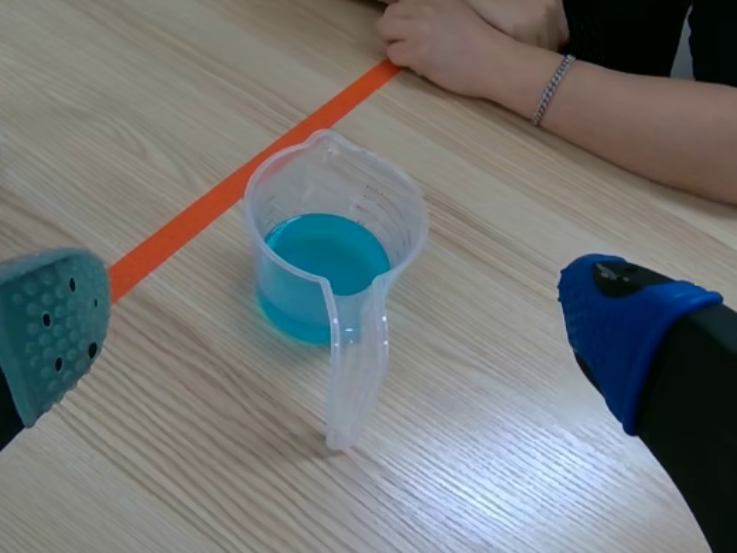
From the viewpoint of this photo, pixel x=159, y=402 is 0.30 m away.
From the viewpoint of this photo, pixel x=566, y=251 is 0.41 m away.
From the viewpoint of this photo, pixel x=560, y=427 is 0.33 m away.
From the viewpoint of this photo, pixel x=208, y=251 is 0.35 m away.
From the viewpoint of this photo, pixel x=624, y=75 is 0.46 m away.
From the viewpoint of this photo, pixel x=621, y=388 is 0.09 m away.
